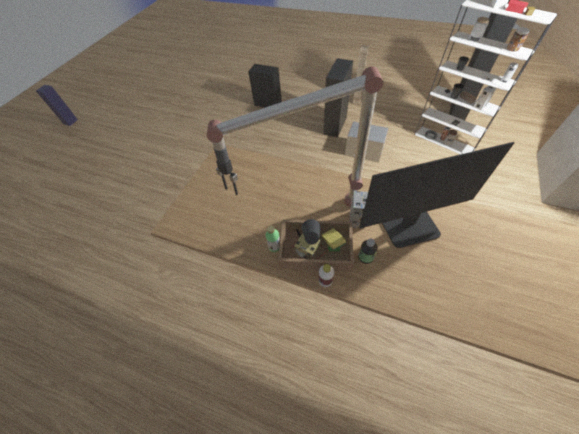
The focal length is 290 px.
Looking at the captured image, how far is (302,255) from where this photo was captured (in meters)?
1.248

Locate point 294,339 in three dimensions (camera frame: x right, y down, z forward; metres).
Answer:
(0.031, 0.801, 1.918)

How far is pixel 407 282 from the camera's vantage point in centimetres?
117.4

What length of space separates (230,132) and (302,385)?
5.036 feet

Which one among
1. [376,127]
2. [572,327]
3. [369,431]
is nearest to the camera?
[572,327]

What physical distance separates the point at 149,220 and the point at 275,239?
1.770 meters

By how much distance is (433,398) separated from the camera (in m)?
1.689

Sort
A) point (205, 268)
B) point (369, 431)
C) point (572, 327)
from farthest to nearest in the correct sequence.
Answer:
point (205, 268) → point (369, 431) → point (572, 327)

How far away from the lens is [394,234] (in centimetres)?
129.0

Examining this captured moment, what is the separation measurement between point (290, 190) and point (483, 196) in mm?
1906

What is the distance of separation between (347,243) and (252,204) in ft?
1.640

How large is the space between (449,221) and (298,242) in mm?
697

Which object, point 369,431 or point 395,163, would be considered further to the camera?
point 395,163

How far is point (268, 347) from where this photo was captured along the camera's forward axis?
1900mm

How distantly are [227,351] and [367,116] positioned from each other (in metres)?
1.655

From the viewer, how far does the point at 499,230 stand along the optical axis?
1.282 metres

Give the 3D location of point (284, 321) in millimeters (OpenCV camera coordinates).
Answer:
(-32, 707, 1987)

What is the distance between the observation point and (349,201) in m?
1.378

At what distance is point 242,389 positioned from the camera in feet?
5.821

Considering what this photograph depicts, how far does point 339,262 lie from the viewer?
1.159 metres

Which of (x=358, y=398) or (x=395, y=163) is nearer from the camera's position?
(x=358, y=398)

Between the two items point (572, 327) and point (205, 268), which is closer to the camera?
point (572, 327)

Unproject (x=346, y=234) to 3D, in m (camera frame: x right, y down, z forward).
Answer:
(0.254, 0.079, 1.313)
